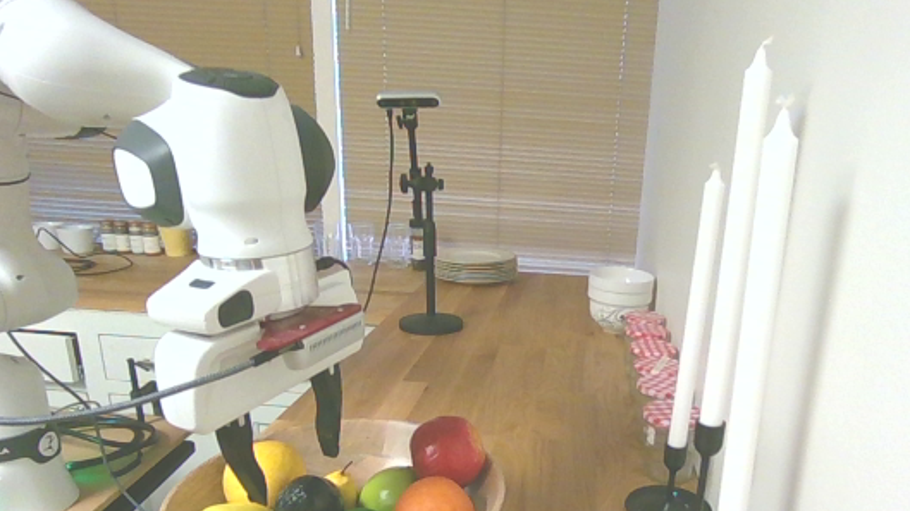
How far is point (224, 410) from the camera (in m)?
0.527
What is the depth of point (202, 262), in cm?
52.3
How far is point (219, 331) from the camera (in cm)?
50.2
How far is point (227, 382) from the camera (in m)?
0.526
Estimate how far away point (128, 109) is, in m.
0.669
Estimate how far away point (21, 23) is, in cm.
62.4
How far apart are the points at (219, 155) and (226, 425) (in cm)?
21.0
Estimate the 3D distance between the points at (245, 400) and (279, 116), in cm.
22.2
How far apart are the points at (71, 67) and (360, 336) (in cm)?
36.3
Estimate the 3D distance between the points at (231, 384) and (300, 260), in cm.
11.1
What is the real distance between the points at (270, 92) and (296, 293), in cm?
15.1
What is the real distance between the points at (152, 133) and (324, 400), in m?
0.262
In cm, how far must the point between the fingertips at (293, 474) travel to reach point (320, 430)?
4.8
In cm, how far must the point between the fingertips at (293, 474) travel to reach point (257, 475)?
5.6
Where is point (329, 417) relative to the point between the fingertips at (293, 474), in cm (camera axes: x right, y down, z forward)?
3.0, -5.2, 1.4
